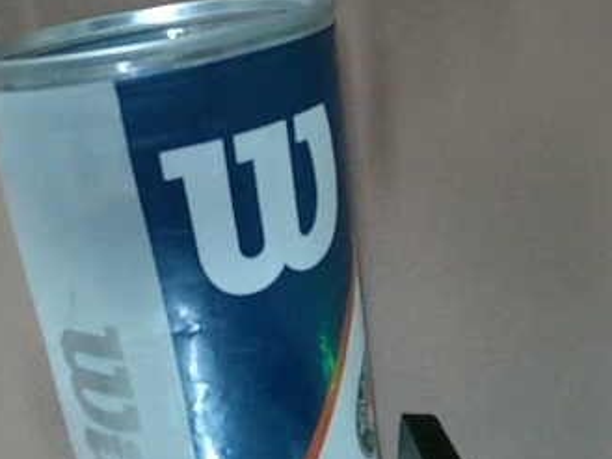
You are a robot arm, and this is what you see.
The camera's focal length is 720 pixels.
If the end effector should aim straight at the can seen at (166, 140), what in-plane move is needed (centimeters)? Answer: I'd say 0.1 cm to the left and 7.3 cm up.
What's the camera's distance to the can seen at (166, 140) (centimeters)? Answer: 11.9 cm.
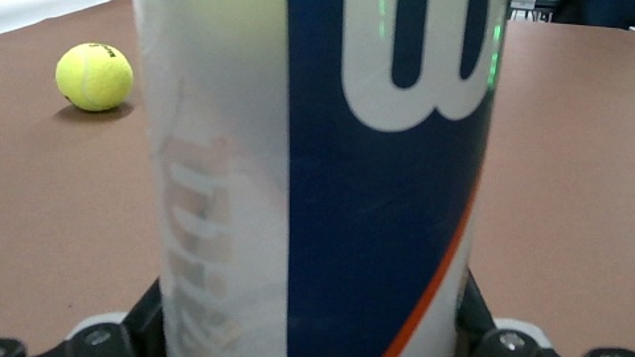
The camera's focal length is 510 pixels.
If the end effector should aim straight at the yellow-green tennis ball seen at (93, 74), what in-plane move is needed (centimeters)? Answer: I'd say 23.2 cm to the left and 6.4 cm up.
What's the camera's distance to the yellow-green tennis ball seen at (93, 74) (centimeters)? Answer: 47.6 cm.
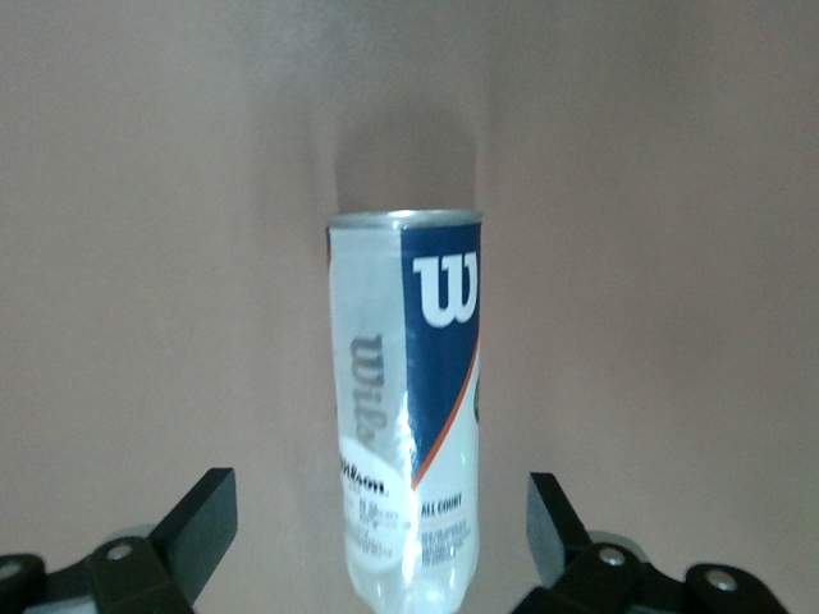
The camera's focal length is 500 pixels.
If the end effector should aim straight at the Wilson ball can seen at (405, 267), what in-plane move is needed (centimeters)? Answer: I'd say 0.7 cm to the right and 7.7 cm up.
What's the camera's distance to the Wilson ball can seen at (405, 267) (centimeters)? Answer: 21.0 cm.
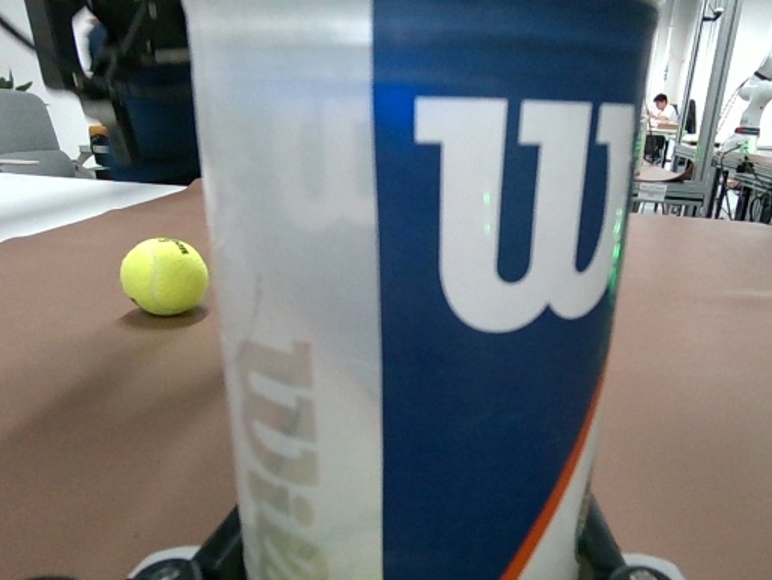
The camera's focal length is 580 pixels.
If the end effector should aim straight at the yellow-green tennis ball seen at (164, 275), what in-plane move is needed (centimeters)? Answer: I'd say 23.3 cm to the left and 6.4 cm up.
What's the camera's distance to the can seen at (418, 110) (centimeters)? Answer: 6.6 cm.
